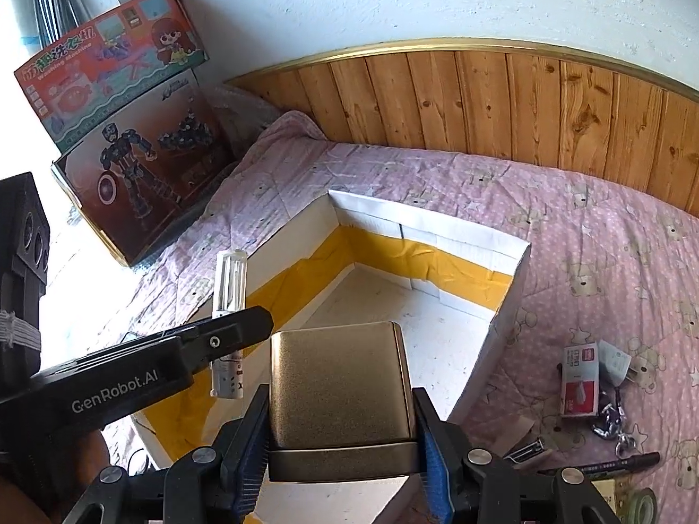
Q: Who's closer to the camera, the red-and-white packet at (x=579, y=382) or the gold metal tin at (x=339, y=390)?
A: the gold metal tin
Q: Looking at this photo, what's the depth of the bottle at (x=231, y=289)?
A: 168 mm
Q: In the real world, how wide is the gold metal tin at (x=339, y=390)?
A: 46 mm
